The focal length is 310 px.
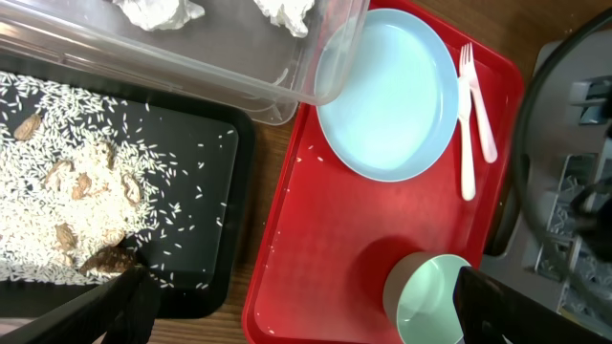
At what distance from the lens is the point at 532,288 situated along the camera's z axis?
0.37 m

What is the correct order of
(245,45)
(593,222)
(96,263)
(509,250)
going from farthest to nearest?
(509,250) > (593,222) > (245,45) > (96,263)

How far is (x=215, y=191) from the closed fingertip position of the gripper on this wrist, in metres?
0.22

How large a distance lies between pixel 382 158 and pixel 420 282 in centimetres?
17.1

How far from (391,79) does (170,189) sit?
0.26 metres

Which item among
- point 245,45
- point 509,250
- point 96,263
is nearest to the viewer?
point 96,263

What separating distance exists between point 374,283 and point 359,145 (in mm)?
167

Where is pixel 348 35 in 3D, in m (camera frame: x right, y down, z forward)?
(0.030, -0.100, 0.224)

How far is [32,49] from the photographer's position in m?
0.24

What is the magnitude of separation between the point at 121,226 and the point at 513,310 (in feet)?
0.96

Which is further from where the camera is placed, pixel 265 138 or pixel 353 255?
pixel 353 255

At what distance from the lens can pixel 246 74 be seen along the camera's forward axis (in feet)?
0.98

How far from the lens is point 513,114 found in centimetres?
41.7

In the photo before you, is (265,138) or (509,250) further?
(509,250)

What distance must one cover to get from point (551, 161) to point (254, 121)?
37.3 cm

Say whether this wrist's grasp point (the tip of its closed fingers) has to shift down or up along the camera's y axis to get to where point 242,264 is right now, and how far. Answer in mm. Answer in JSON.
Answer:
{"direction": "down", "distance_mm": 59}

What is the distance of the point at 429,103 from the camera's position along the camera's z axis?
0.37 metres

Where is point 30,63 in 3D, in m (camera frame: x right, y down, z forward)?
(-0.213, -0.085, 0.236)

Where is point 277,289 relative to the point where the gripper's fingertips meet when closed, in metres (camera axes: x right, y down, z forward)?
(-0.030, 0.090, 0.235)

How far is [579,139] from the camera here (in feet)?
1.22

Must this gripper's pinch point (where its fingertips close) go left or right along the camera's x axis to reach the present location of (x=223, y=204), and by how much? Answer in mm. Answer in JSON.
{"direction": "left", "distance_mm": 80}

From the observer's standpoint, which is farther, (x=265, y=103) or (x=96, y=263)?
(x=265, y=103)

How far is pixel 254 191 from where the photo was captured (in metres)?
0.31

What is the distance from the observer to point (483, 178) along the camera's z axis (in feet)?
1.37

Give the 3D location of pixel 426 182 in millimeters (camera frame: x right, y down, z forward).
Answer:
(150, 11, 387)

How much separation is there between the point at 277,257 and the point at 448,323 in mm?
234

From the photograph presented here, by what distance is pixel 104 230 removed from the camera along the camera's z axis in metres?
0.27
